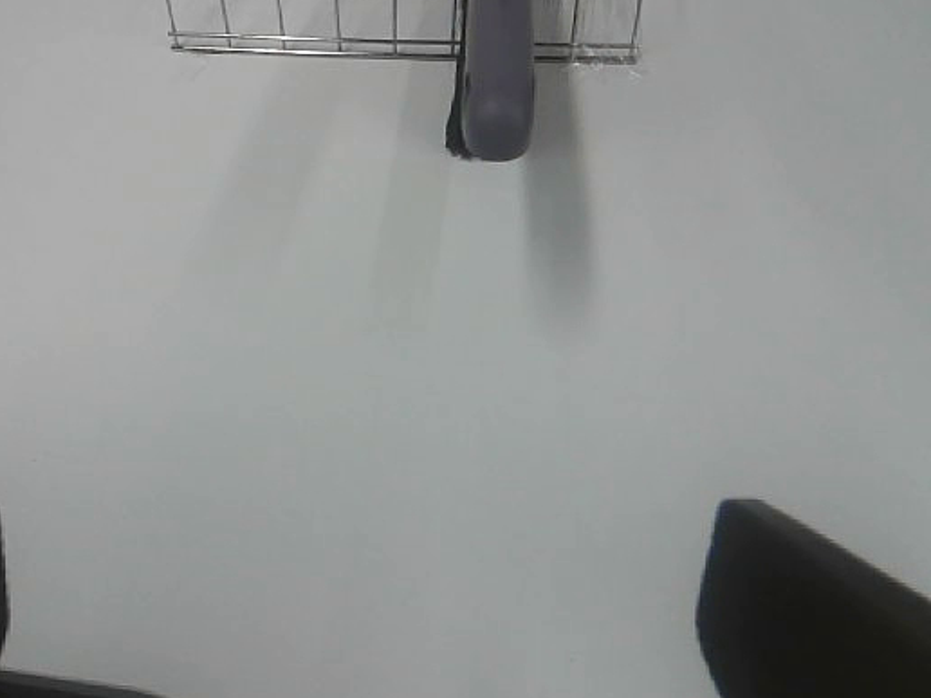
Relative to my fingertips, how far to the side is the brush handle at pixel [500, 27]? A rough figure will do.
6 centimeters right
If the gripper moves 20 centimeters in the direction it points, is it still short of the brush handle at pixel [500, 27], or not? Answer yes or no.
yes
